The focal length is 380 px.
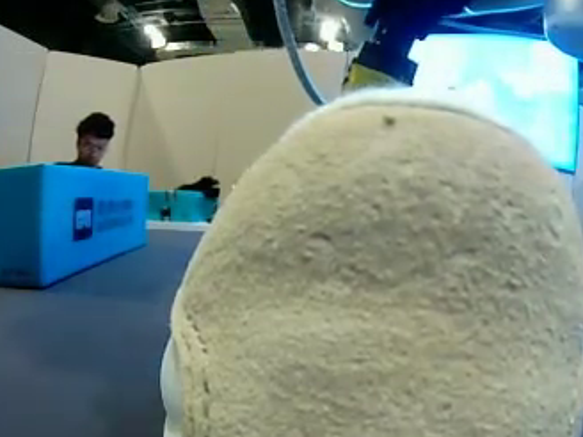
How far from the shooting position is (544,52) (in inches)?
52.82

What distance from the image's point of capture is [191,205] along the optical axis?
1.856m

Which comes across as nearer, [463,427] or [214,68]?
[463,427]

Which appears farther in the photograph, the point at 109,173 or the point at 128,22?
the point at 128,22

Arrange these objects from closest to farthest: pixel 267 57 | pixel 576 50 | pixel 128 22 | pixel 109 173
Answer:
1. pixel 576 50
2. pixel 109 173
3. pixel 267 57
4. pixel 128 22

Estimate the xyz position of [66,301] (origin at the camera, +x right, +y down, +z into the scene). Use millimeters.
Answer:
(-236, 70, 334)

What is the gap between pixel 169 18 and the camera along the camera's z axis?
4596 mm

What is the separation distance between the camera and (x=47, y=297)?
1.106ft

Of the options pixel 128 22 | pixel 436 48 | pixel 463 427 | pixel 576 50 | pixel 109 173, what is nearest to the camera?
pixel 463 427

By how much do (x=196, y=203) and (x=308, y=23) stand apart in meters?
3.729

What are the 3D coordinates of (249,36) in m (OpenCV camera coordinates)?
(-0.627, -2.502, 4.686)

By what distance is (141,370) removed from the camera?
0.693 ft

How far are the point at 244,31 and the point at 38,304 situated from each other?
17.266 feet

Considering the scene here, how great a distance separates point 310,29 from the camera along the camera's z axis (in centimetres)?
456.4

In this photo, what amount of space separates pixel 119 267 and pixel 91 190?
4.67 inches

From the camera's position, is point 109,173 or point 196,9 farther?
point 196,9

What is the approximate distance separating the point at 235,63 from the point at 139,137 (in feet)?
2.907

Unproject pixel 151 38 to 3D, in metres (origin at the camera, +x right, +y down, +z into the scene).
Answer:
(-2.020, -2.654, 4.688)

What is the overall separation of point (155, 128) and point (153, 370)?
270.3cm

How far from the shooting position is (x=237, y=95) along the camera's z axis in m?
2.448

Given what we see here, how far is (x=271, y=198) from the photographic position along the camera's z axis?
0.058 m

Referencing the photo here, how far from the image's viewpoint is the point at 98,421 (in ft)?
0.493

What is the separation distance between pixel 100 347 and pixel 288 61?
7.873 feet
